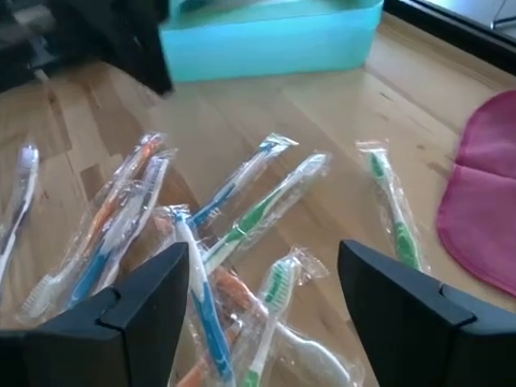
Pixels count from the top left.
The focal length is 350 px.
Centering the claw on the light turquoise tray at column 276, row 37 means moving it 2.7 cm right and 7.9 cm up.
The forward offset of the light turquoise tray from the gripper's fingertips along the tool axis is 28.2 cm.
